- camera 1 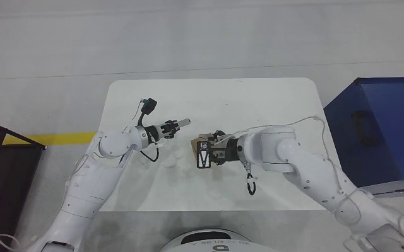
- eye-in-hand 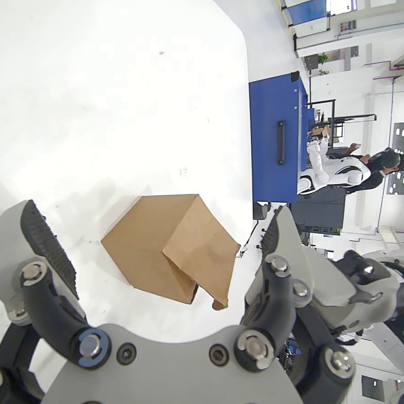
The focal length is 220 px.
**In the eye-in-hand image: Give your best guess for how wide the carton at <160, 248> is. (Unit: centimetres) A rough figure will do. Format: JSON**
{"value_cm": 14}

